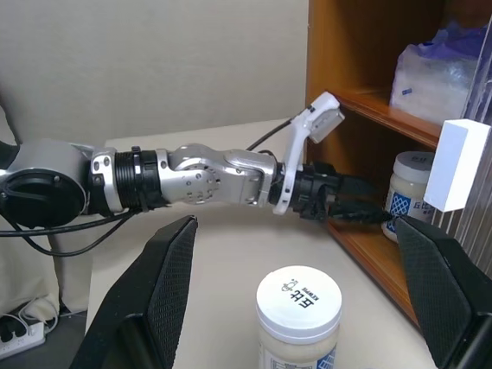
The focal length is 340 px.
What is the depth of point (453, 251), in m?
0.083
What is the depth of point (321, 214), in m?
0.358
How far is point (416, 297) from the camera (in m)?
0.094
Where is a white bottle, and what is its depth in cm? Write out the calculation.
Position in the image: (298, 297)
Endpoints: (259, 322), (339, 322)
Size in pixels = 339 − 259 = 80 px
Physical size ≈ 4.7 cm
Depth = focal length × physical size ÷ size in pixels = 340 × 4.7 ÷ 80 = 20.0 cm
